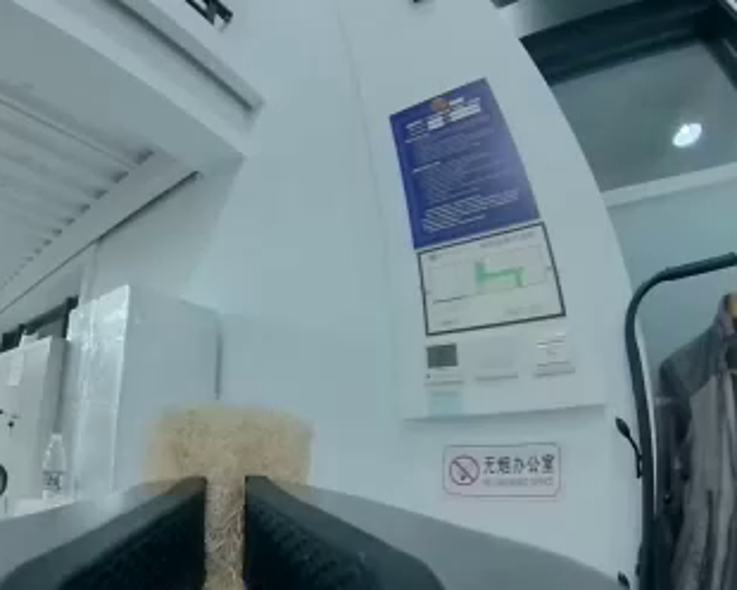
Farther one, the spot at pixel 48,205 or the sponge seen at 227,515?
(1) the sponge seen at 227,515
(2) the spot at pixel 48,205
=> 2
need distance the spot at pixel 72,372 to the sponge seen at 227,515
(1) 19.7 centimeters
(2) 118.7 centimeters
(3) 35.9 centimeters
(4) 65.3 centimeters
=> 2
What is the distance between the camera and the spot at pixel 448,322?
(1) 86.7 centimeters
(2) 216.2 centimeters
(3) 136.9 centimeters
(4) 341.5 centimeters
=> 1
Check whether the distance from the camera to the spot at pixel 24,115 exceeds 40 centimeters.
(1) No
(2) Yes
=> 2
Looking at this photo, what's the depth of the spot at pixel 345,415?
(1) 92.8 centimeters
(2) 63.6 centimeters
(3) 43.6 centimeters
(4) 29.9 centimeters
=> 1
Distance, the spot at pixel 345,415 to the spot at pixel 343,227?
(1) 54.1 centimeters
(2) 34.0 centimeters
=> 1
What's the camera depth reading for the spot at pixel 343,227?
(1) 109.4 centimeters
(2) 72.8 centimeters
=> 1
